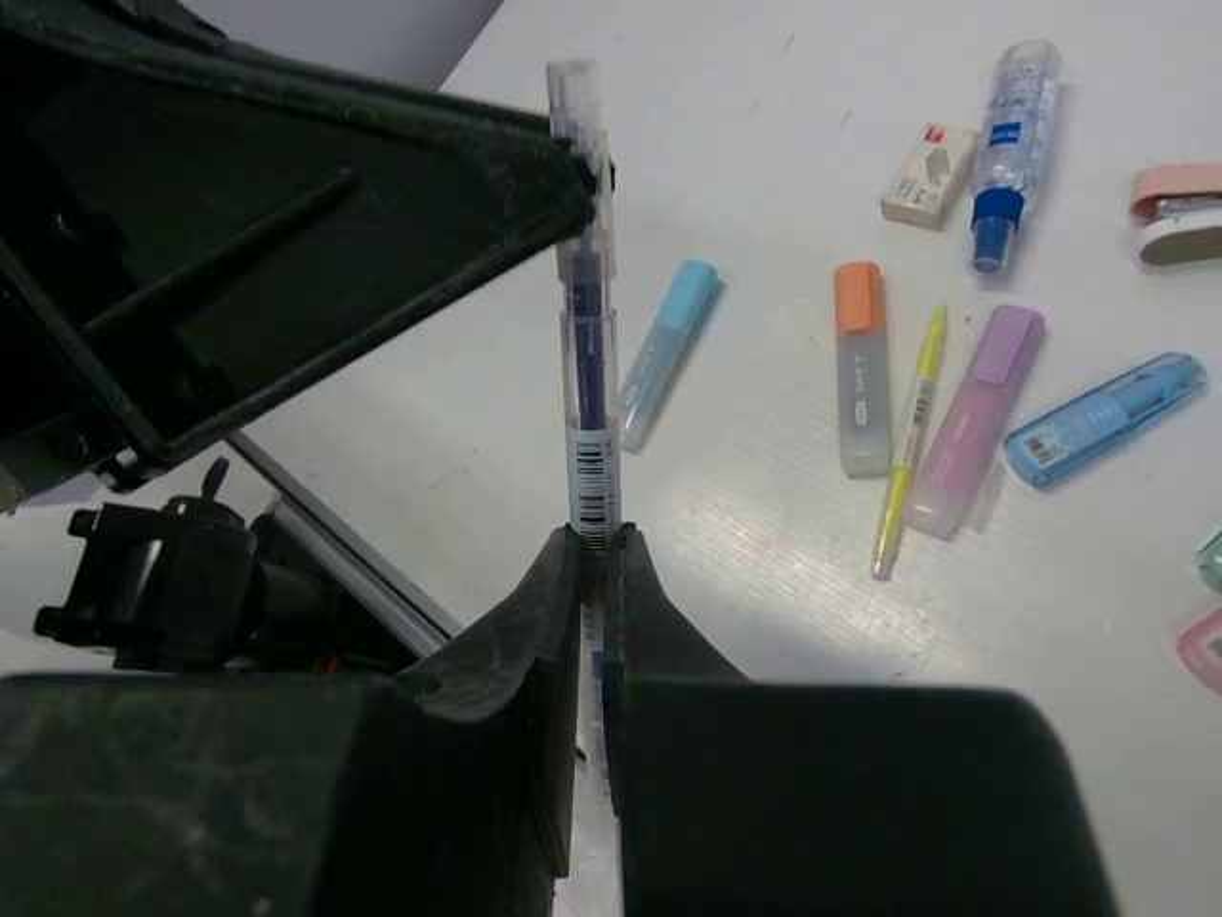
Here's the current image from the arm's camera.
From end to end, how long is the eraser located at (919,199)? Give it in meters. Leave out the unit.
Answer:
0.058
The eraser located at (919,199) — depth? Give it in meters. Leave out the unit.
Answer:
0.393
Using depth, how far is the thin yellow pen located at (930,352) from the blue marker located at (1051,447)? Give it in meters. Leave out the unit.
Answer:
0.075
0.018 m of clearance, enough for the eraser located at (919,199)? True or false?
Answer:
false
